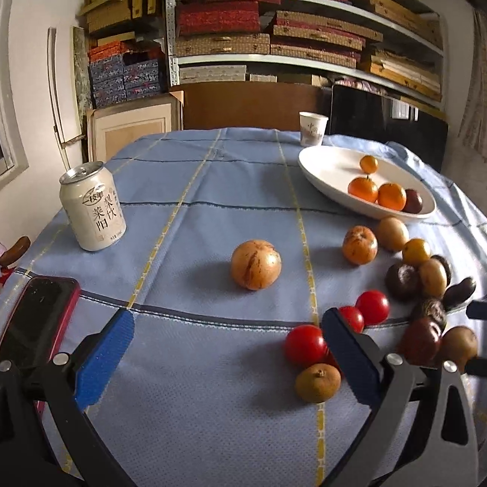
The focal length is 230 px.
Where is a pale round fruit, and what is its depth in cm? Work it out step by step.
Position in the image: (256, 265)
Edge pixels: (229, 265), (281, 265)
Apparent size = 281 - 229 = 52 px
Actual size ≈ 4.4 cm
Distance from the camera = focal length · actual size / apparent size = 230 · 4.4 / 52 = 19.5 cm
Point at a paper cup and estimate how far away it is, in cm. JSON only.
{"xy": [312, 128], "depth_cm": 47.4}
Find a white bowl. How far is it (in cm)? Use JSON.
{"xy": [324, 169], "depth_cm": 38.2}
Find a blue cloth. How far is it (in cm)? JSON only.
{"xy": [193, 209], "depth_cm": 29.8}
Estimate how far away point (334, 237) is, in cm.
25.0
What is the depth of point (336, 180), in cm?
36.2
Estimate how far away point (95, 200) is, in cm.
20.4
